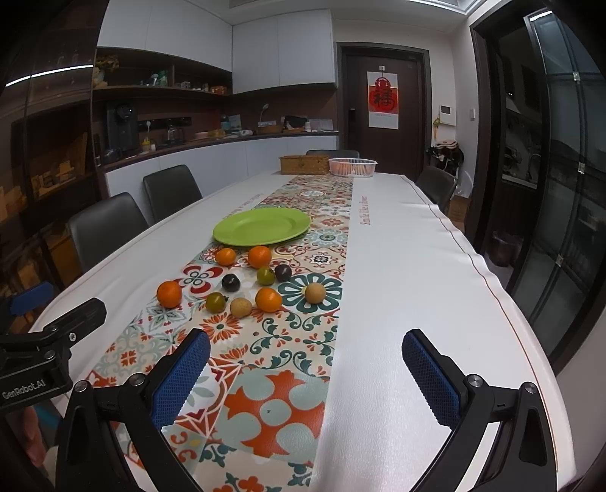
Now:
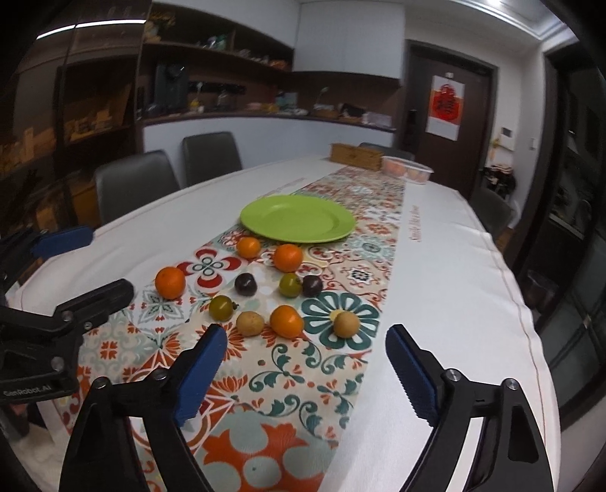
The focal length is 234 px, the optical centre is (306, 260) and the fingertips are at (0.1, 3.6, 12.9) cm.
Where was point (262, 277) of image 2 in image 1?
[242, 276]
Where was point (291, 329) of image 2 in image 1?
[273, 304]
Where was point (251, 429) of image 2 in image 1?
[259, 381]
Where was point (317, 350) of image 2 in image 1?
[297, 316]
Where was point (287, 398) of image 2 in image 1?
[281, 353]
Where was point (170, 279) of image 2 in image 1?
[169, 290]
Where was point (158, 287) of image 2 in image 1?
[160, 299]
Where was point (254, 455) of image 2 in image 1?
[266, 400]
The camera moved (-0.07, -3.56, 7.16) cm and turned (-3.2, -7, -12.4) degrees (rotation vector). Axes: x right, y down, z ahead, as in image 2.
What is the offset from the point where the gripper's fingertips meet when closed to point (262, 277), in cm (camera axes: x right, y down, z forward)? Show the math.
Match in image 1: (242, 276)
Lens distortion: small
Without the rotation = (242, 276) rotated by (3.2, 7, 12.4) degrees = (271, 252)
Disparity in y = 252 − 277 = -25 px
Pixels from centre = 252 − 260 = -8 px
Depth = (focal length × move down − pixels from centre × move ahead) / disparity = (234 × (-3.56) − (-8) × 7.16) / (-25) = (-833.04 − (-57.28)) / (-25) = -775.76 / (-25) = 31.0 cm
Right of the camera = (x − centre x) × depth / focal length = (262 − 306) × 31.0 / 234 = -5.8 cm
Down from the camera = (y − centre y) × depth / focal length = (277 − 260) × 31.0 / 234 = 2.3 cm
Offset = (right, down, depth) − fingertips = (-5.8, 2.3, 31.0) − (0.1, 3.6, 12.9) = (-5.9, -1.3, 18.1) cm
Is that point where the fingertips would close? no
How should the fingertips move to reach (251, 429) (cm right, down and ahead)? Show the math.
Match in image 1: (259, 381)
Lens distortion: too large to triangulate
Depth by eye ≈ 14.5 cm
Right of the camera ≈ -4.4 cm
Down from the camera ≈ 13.3 cm
Offset = (right, down, depth) − fingertips = (-4.4, 13.3, 14.5) − (0.1, 3.6, 12.9) = (-4.5, 9.7, 1.6) cm
Is that point where the fingertips would close? no
